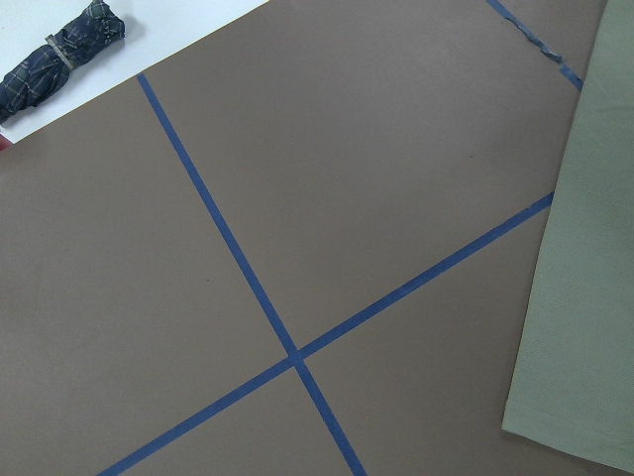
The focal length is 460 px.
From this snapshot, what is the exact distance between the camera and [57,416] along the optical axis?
43.7cm

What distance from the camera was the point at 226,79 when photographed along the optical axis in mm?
549

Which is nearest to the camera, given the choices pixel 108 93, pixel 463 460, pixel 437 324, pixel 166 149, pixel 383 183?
pixel 463 460

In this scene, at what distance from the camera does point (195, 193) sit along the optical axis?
1.645 feet

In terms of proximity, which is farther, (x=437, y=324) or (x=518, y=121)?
(x=518, y=121)

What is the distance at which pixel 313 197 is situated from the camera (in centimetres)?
48.2

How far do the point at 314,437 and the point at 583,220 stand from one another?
1.057 ft

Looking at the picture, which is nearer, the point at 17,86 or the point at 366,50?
the point at 366,50

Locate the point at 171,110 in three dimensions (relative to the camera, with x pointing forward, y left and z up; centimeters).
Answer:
(54.4, 17.2, 15.3)

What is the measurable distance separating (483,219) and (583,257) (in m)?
0.095

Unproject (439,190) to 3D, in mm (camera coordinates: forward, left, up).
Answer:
(467, -123, 50)

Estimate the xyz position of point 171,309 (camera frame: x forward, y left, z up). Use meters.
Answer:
(0.459, 0.145, -0.069)

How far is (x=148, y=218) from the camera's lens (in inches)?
19.60

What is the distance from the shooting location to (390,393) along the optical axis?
0.408 m

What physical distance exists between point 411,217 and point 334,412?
19.9cm

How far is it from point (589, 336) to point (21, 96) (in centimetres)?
79.5

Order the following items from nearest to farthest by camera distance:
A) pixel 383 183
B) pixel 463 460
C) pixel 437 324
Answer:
pixel 463 460 → pixel 437 324 → pixel 383 183

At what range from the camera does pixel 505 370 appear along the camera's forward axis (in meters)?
0.403

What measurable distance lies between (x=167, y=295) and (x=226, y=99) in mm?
236

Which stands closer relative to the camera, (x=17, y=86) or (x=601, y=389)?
(x=601, y=389)

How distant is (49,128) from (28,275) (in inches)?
7.29

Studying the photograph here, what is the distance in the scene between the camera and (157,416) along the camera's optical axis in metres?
0.426

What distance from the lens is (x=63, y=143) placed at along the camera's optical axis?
547 millimetres
